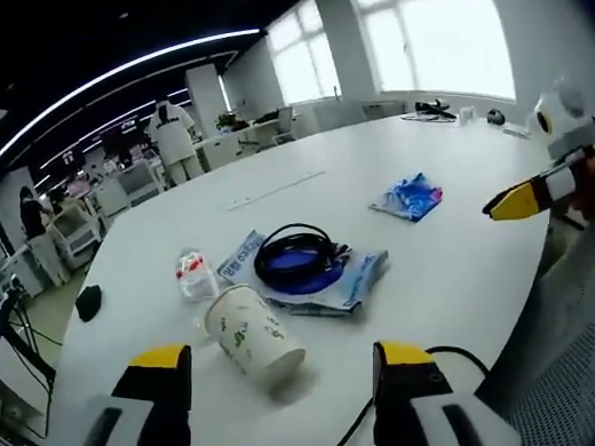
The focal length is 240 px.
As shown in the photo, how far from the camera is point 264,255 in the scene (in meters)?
0.337

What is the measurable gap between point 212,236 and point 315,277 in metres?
0.279

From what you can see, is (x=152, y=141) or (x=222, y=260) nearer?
(x=222, y=260)

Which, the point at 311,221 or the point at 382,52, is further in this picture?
the point at 382,52

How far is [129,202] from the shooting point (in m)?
2.250

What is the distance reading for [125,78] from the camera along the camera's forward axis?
10.812 feet

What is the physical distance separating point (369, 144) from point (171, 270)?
0.799 meters

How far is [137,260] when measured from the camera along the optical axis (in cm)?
46.9

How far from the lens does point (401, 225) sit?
36.7cm

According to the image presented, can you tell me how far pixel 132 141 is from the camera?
8.231ft

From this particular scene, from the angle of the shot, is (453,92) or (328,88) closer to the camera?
(453,92)

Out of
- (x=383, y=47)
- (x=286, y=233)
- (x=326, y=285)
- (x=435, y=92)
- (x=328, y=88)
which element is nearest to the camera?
(x=326, y=285)

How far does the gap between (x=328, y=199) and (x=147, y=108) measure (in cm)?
578.6

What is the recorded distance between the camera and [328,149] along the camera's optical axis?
916 mm

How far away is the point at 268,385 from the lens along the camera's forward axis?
0.173 meters

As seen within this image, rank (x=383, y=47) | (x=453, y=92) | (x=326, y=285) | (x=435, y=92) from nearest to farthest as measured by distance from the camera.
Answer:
1. (x=326, y=285)
2. (x=453, y=92)
3. (x=435, y=92)
4. (x=383, y=47)

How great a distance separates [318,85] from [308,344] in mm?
4156

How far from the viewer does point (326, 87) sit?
345.8cm

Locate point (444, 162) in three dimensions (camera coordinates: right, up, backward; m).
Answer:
(0.416, 0.175, -0.577)

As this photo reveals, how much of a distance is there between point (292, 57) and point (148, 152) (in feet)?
9.869

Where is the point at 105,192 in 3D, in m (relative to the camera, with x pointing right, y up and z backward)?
(-2.588, 0.472, -2.515)

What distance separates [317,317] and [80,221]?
2.732 m

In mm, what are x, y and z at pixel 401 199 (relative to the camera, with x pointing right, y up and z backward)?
(189, 45, -412)
